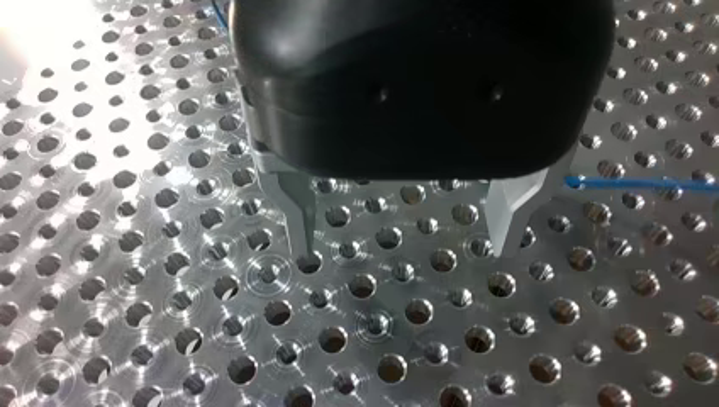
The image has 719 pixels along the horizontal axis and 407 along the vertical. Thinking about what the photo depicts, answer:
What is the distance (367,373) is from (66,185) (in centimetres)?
13.5

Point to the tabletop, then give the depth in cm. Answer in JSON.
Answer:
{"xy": [172, 324], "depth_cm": 16.6}

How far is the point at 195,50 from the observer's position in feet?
0.76

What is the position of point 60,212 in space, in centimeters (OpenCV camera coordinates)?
(-11.2, -0.2, 19.0)

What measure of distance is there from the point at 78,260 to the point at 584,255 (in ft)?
0.57

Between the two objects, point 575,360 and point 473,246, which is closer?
point 575,360

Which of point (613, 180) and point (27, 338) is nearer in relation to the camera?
point (27, 338)

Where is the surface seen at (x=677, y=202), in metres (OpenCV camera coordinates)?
(0.109, -0.006, 0.181)

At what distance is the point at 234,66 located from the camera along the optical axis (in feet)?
0.74

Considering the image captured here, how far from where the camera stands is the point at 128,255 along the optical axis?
7.07 inches

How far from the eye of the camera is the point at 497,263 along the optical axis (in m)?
0.17

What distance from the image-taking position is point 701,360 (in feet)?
0.51

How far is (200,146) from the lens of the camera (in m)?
0.20

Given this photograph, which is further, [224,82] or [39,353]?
[224,82]

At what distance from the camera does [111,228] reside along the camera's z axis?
0.19 meters

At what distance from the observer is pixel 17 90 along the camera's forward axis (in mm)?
224

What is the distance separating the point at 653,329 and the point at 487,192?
0.07 metres

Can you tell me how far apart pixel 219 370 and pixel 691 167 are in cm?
17.8
